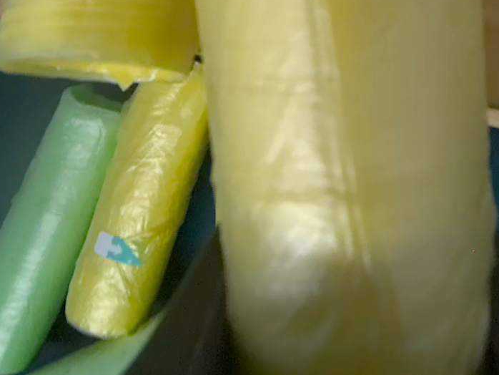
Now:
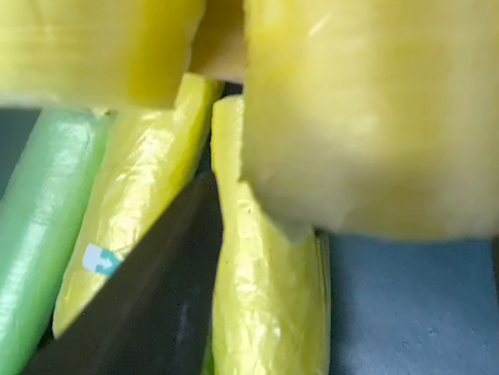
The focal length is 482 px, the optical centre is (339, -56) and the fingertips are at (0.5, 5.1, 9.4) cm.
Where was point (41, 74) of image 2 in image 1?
[84, 36]
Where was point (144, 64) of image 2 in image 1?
[164, 32]
